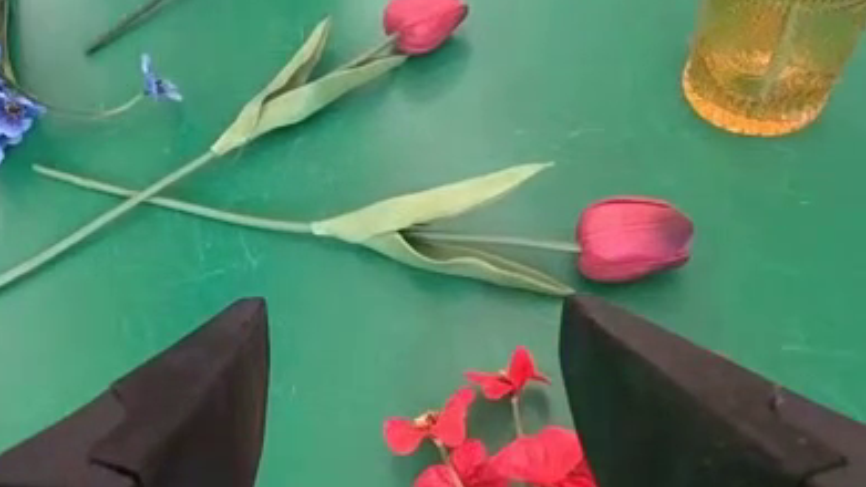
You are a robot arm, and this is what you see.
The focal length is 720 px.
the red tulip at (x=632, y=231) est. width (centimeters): 4.3
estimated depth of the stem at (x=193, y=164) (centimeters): 38.0
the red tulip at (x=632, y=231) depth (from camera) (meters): 0.283
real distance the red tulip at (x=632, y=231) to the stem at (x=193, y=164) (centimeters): 21.8
